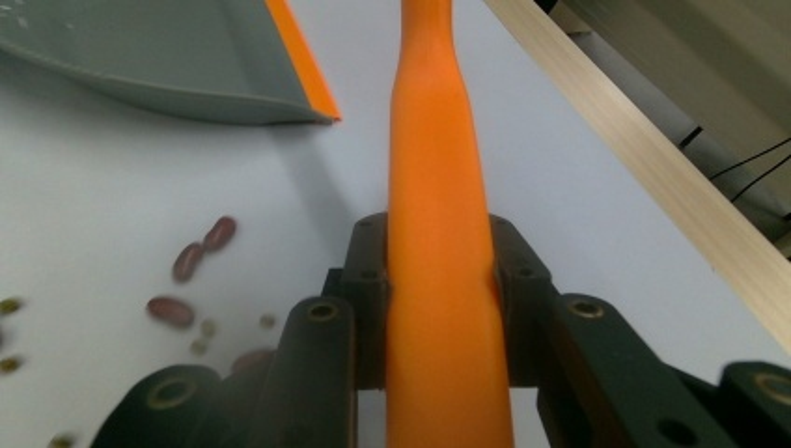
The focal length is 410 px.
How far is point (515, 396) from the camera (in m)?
0.15
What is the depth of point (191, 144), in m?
0.18
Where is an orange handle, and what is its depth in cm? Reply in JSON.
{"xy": [448, 407], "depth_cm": 7.0}
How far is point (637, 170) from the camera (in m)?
0.28
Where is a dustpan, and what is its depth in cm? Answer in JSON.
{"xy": [202, 60], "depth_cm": 21.2}
